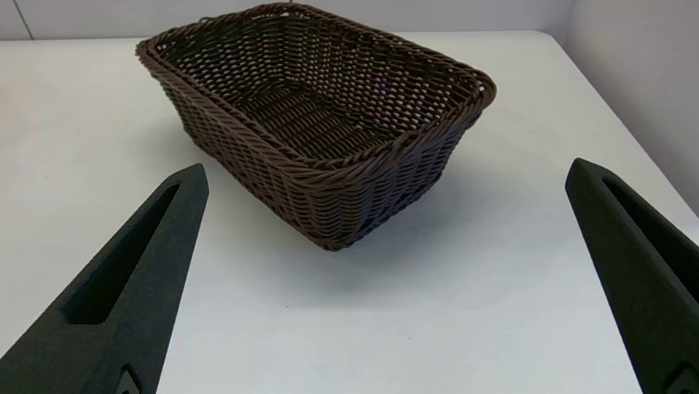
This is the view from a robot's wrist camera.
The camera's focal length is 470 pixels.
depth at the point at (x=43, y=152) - 48 cm
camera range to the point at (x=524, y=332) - 30 cm
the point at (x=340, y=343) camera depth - 30 cm
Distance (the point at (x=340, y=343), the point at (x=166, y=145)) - 30 cm
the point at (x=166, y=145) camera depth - 49 cm
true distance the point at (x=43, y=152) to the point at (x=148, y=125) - 11 cm
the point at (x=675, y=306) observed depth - 8 cm
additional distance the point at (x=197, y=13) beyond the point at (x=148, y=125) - 19 cm
